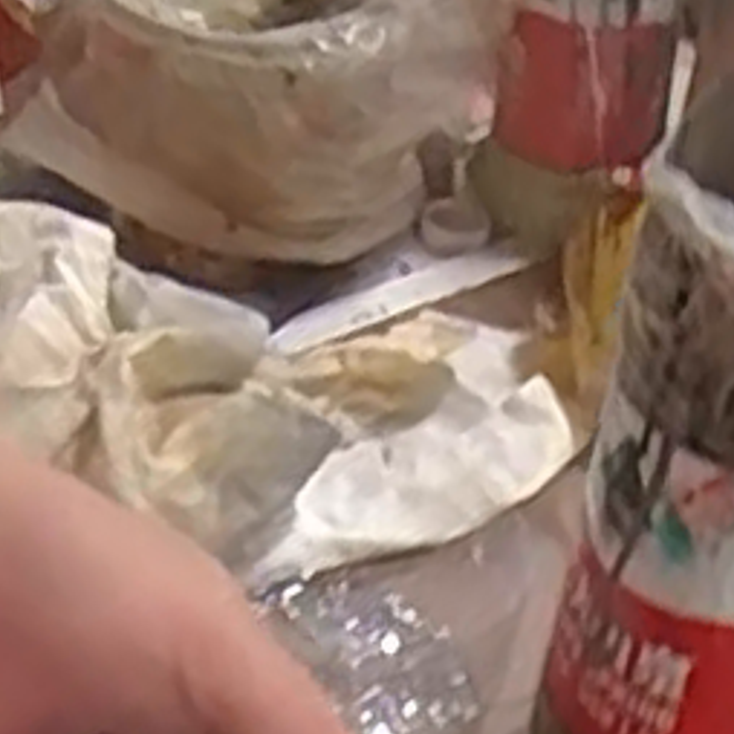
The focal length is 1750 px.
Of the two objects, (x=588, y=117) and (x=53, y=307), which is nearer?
(x=53, y=307)

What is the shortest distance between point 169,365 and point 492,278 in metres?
0.229

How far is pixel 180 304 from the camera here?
2.166 ft

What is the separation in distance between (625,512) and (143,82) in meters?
0.345

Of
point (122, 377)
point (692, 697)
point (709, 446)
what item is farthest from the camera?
point (122, 377)

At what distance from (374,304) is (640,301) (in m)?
0.356

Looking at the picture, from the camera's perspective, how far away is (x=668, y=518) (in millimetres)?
462

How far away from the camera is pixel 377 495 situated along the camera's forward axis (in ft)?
2.213

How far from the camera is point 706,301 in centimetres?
42.0

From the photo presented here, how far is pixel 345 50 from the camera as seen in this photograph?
723mm

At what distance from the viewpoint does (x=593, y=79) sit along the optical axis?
0.803 meters

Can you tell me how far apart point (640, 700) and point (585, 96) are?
1.263ft

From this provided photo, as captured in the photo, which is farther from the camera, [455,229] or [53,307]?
[455,229]

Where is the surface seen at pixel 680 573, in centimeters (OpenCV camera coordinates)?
(8.5, 5.6, 47.0)

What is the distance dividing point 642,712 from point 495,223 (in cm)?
40.7

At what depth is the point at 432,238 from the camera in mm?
855

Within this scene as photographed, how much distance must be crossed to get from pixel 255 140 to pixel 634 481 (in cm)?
31.3

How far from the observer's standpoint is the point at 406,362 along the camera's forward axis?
2.301 ft

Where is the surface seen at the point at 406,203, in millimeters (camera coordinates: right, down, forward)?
(19, -77, 834)

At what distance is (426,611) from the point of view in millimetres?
615

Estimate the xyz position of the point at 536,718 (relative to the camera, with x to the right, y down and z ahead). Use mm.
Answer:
(54, 112, 553)

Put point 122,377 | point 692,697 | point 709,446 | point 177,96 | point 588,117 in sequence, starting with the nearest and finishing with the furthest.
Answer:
point 709,446 → point 692,697 → point 122,377 → point 177,96 → point 588,117

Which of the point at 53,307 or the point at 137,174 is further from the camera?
the point at 137,174
